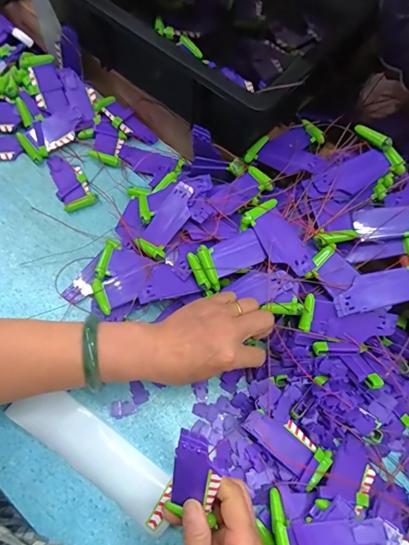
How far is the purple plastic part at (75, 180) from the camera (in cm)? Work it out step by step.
Edges: (54, 154), (84, 208)
Physical size ≈ 7.9 cm
Size in the image = √((84 - 54)² + (208 - 154)²) = 62 px
Focal length ≈ 380 px
Depth = focal length · physical size / size in the image = 380 · 7.9 / 62 = 48.4 cm
